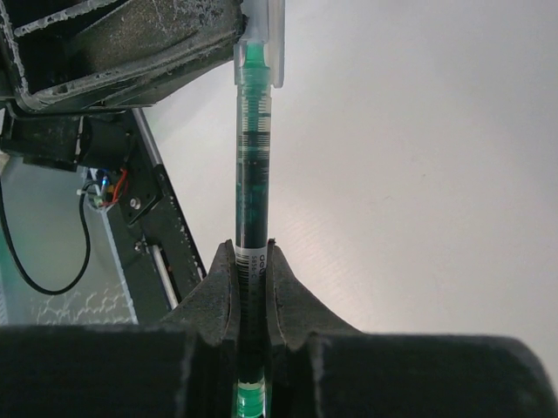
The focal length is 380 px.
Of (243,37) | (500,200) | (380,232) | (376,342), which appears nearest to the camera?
(376,342)

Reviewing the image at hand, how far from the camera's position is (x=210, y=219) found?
1.310 feet

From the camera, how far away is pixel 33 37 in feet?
0.380

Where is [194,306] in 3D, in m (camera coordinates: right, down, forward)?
(-0.019, 0.022, 0.084)

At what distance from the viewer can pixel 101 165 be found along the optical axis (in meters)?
0.453

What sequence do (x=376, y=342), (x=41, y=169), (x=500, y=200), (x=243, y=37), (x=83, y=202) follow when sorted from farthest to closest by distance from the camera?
(x=41, y=169), (x=83, y=202), (x=500, y=200), (x=243, y=37), (x=376, y=342)

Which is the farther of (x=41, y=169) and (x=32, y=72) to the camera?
(x=41, y=169)

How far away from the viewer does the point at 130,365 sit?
3.2 centimetres

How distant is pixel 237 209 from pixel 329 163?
9.09 inches

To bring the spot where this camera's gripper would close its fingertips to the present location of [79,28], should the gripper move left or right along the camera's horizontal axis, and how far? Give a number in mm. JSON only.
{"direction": "left", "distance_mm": 55}

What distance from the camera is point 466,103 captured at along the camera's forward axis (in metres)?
0.275

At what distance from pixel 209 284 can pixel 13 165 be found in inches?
30.52

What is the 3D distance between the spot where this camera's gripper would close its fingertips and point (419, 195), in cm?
18.1

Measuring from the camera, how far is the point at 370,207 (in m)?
0.306

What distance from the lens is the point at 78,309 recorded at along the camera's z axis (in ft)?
1.687

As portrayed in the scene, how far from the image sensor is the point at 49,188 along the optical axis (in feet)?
1.963

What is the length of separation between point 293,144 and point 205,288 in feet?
0.888

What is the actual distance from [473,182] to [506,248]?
0.160 ft

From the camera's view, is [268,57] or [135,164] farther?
[135,164]

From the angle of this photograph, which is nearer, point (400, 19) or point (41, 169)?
point (400, 19)

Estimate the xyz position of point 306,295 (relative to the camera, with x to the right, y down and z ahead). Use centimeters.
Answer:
(0.7, 2.2, 9.4)

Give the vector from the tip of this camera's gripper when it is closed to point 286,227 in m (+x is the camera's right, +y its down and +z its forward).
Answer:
(0.016, 0.000, 0.198)

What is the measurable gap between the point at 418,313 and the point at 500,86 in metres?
0.168

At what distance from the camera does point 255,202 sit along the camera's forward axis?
10.7 centimetres

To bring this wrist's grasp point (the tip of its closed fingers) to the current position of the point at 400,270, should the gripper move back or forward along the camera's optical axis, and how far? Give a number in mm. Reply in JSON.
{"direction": "forward", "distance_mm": 139}

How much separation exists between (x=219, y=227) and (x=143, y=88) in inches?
10.83

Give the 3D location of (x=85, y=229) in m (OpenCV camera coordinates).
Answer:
(-0.273, 0.029, 0.515)
